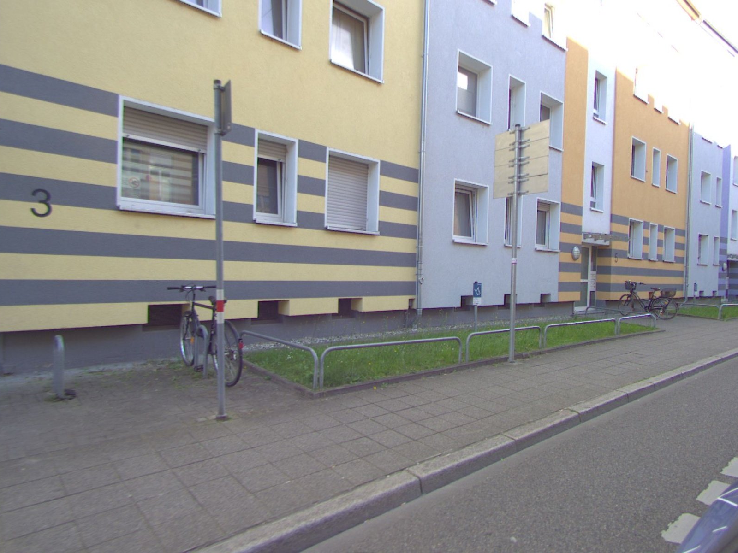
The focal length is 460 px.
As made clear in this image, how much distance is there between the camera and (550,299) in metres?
13.0

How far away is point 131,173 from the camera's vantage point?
6.14 meters

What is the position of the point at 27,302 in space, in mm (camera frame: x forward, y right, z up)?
(5047, -3794, -275)

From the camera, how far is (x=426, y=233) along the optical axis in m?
9.63

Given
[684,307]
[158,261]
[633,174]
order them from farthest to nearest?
[684,307]
[633,174]
[158,261]

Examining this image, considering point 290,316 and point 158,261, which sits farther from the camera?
point 290,316

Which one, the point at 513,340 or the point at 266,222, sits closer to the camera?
the point at 266,222

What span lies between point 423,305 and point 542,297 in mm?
4634

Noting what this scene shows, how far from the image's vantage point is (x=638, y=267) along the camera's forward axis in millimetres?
16476

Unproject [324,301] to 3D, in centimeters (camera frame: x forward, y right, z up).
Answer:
(789, -76, -42)

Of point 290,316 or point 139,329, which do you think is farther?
point 290,316

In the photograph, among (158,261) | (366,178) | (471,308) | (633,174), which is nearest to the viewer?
(158,261)

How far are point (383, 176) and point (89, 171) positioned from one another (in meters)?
4.93

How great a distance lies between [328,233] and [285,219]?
0.77 meters

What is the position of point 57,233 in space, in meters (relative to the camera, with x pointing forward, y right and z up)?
(5.23, -3.59, 0.47)

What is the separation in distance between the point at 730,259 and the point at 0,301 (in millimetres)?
28250

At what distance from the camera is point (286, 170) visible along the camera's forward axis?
24.8 feet

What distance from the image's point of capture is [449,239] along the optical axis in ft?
33.1

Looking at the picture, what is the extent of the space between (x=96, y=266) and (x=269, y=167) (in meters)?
3.35

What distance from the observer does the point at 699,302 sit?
19264 millimetres

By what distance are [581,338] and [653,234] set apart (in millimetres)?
11570

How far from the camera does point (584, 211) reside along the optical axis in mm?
13768

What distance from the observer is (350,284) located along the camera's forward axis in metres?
8.25
